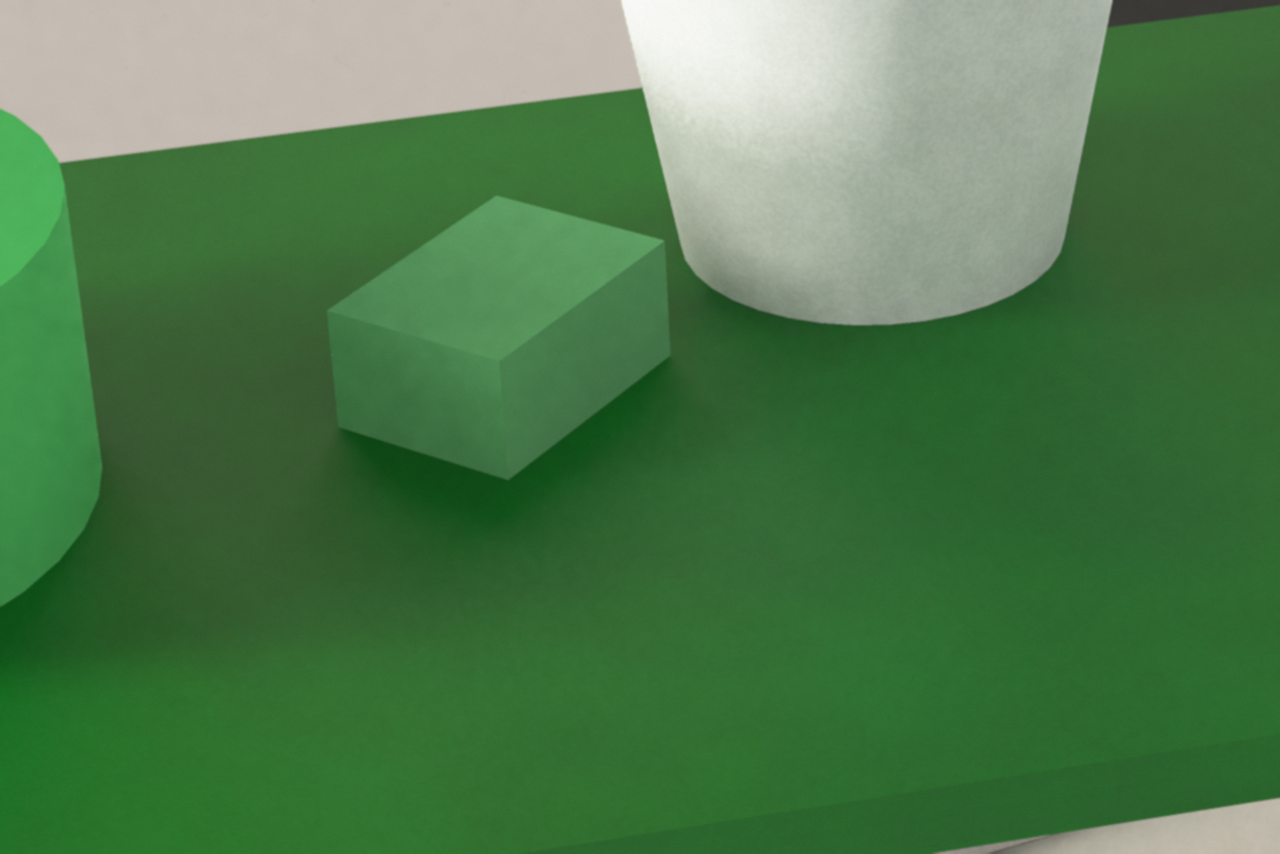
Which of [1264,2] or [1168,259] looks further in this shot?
[1264,2]

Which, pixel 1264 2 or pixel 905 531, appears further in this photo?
pixel 1264 2

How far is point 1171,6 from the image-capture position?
1.09m

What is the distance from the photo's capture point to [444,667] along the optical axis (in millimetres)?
556

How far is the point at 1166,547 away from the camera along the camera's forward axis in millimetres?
575

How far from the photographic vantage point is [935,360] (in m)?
0.63

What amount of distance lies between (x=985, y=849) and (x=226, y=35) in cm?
223.9

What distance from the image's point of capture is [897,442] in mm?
604

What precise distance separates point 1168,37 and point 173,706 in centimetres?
26.2

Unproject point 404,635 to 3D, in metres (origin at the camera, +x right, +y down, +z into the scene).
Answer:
(-0.033, 0.030, 0.564)

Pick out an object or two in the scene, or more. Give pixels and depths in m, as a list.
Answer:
- block [500,335]: 0.597 m

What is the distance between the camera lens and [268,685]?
1.820ft

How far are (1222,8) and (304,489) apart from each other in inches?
20.83

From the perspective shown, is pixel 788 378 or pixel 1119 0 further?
pixel 1119 0

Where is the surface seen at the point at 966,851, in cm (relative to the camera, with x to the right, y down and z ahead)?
(7.8, 10.1, 94.3)

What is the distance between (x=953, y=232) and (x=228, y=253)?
12.6cm

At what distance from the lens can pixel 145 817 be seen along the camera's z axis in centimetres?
52.8

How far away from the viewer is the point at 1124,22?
1.11 m
